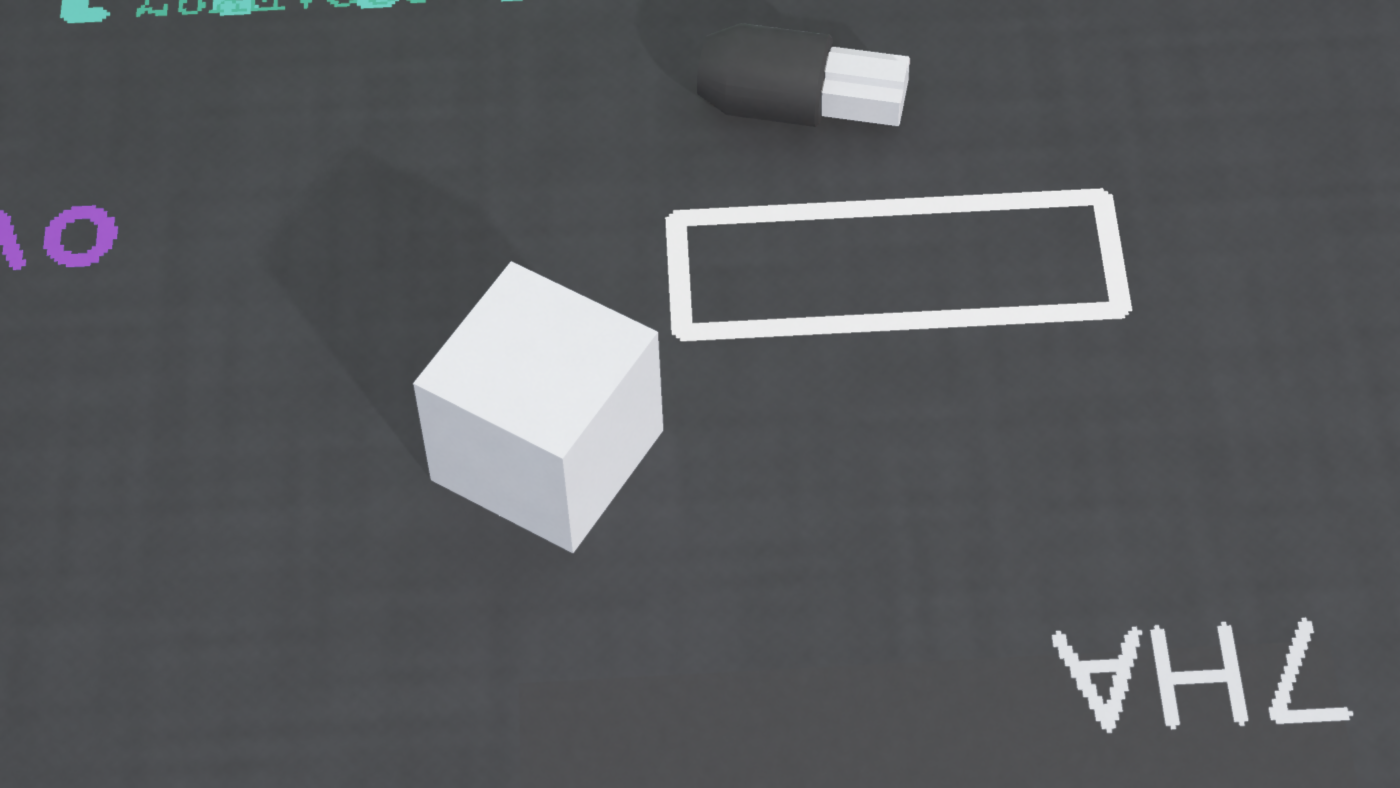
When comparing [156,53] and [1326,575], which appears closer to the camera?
[1326,575]

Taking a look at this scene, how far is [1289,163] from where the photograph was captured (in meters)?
0.52

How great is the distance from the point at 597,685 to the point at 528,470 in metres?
0.04

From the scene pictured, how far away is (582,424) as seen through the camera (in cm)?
45.7

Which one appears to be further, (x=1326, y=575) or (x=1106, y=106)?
(x=1106, y=106)

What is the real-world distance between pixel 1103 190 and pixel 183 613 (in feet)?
0.61

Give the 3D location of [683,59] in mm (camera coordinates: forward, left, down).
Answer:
(541, 3, -65)

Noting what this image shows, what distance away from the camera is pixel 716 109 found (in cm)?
53.3

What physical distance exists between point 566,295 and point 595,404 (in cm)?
2.3

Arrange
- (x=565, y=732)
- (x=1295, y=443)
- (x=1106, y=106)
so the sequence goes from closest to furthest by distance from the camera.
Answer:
(x=565, y=732), (x=1295, y=443), (x=1106, y=106)

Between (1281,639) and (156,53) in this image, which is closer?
(1281,639)

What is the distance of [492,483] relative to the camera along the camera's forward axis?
47.4 centimetres

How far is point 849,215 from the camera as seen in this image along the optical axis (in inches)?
20.40

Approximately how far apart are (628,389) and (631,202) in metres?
0.06

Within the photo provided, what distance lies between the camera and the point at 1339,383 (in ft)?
1.62

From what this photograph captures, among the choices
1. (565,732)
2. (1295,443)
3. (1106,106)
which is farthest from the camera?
(1106,106)

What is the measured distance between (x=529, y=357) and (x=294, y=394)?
5.5 cm

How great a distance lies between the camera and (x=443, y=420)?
46.7 centimetres

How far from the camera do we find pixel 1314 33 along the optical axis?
541 mm

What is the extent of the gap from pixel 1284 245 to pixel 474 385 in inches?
6.09

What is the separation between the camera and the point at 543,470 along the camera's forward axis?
0.46 m

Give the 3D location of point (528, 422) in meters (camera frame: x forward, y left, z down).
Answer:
(0.458, 0.028, 0.005)

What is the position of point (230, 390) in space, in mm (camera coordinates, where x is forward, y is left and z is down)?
(498, 84, -1)
